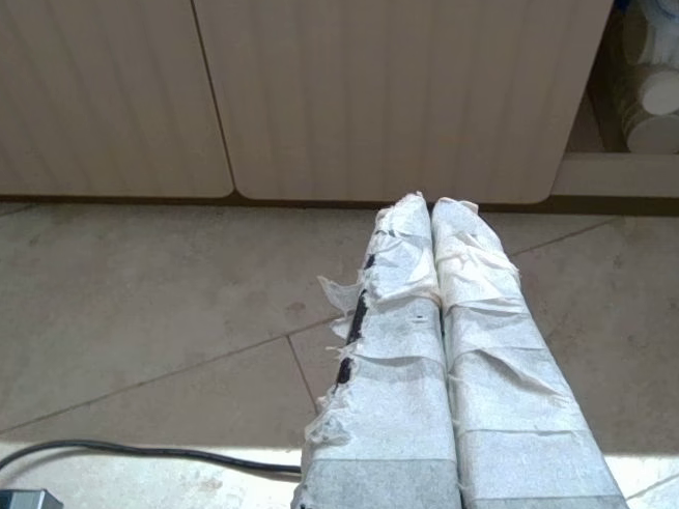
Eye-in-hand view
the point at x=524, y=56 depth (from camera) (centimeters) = 71
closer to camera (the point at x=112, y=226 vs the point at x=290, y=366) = point at x=290, y=366
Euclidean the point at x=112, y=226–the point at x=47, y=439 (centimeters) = 31
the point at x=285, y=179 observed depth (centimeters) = 89
